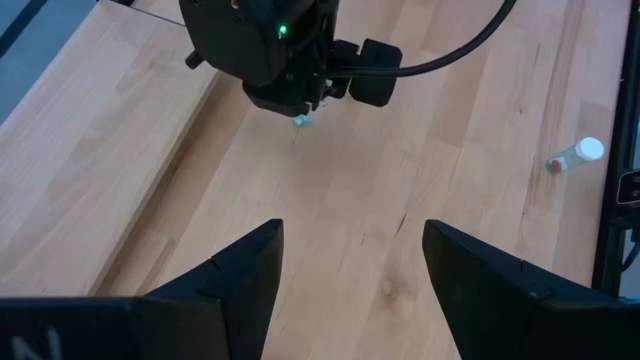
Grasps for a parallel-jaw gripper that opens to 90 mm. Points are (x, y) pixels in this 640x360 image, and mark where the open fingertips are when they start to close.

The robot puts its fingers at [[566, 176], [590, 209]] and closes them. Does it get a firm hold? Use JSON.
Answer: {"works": false, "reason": "finger_hits_object"}

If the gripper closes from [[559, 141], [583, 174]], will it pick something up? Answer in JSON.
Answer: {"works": true}

